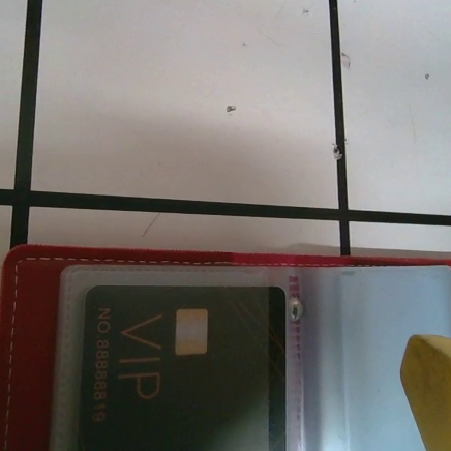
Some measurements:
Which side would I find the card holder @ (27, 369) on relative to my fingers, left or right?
left
